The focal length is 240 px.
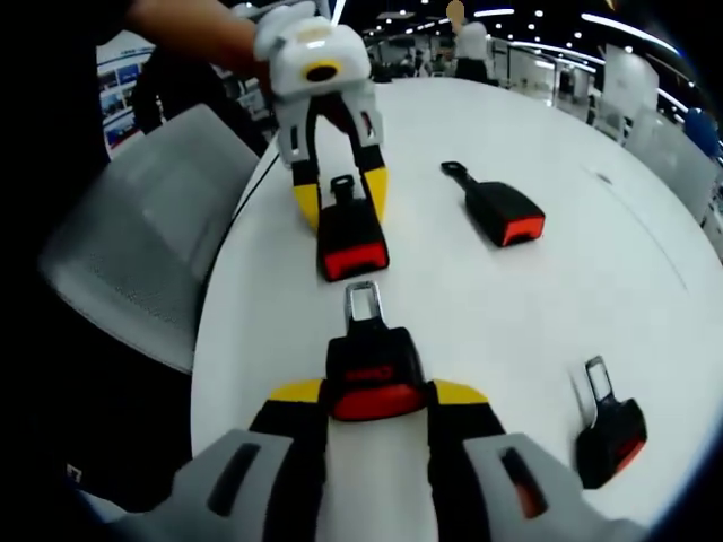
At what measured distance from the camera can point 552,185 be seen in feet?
0.757

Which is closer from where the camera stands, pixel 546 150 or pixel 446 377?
pixel 446 377

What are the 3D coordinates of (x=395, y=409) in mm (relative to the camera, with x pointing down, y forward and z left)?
(65, 103, -12)

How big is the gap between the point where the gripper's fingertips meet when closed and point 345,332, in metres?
0.042

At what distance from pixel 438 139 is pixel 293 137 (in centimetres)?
26.7

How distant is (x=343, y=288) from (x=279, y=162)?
322mm

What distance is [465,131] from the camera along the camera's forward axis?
361mm

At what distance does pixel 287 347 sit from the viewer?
15.0 cm

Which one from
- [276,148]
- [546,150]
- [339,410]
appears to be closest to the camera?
[339,410]

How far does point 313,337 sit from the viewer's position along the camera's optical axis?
0.502 feet

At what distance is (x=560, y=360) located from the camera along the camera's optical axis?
112 mm

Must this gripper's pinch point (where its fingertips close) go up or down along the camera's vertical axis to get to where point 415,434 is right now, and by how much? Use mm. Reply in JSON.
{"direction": "down", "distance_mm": 24}

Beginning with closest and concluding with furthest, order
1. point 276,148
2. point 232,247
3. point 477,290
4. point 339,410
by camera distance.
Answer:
point 339,410, point 477,290, point 232,247, point 276,148

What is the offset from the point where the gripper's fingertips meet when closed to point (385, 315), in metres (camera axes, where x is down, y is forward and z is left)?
(-0.035, 0.031, -0.006)

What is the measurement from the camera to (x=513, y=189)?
183 millimetres

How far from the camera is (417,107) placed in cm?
51.2

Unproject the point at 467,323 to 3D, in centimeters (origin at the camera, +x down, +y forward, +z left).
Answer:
(3.1, 14.3, -6.2)

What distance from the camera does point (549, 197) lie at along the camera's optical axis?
0.216 metres

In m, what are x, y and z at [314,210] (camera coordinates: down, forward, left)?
(-0.057, 0.198, 0.049)

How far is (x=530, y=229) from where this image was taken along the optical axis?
0.533 feet

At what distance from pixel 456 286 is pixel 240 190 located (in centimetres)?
38.2

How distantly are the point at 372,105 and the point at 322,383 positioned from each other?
211 mm

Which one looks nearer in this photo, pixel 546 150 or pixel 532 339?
pixel 532 339

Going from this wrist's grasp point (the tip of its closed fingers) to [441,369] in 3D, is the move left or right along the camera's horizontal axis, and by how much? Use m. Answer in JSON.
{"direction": "right", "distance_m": 0.037}

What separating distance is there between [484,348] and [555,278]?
9.2 cm

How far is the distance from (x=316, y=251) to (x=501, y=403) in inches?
7.14
